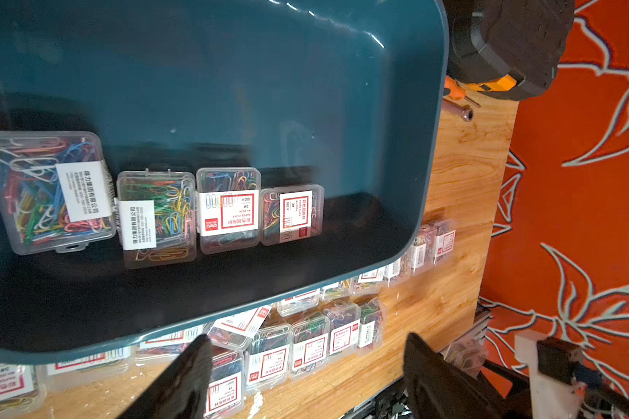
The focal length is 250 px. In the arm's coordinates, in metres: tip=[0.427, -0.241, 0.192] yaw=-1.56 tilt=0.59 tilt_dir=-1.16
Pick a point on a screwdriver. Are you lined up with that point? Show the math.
Screwdriver: pixel (455, 92)
Spot straight below the gripper: (221, 234)
Error right in the image ≈ 0.334 m
Error up in the image ≈ 0.133 m
Image right, in the arm's axes = (cos(yaw), sin(yaw)) = (cos(-1.56), sin(-1.56)) = (0.011, -1.000)
Image up, in the arm's axes = (-sin(yaw), cos(yaw)) = (1.000, 0.011)
Move = error right * image right + error up * image up = 0.334 * (0.011, -1.000) + 0.133 * (1.000, 0.011) = (0.137, -0.333) m
Target = tip + move = (0.427, -0.241) + (0.137, -0.333) = (0.564, -0.574) m
Distance to move = sqrt(0.137^2 + (-0.333)^2) = 0.360 m
Lined up (within 0.02 m)? 0.360 >= 0.02, so no
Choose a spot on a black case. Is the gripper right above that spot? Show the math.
Black case: pixel (509, 33)
Spot straight below the gripper: (221, 234)
Error right in the image ≈ 0.337 m
Error up in the image ≈ 0.187 m
Image right, in the arm's axes = (cos(yaw), sin(yaw)) = (cos(-1.56), sin(-1.56)) = (0.011, -1.000)
Image up, in the arm's axes = (-sin(yaw), cos(yaw)) = (1.000, 0.011)
Move = error right * image right + error up * image up = 0.337 * (0.011, -1.000) + 0.187 * (1.000, 0.011) = (0.191, -0.335) m
Target = tip + move = (0.427, -0.241) + (0.191, -0.335) = (0.618, -0.576) m
Distance to move = sqrt(0.191^2 + (-0.335)^2) = 0.386 m
Lined up (within 0.02 m)? 0.386 >= 0.02, so no
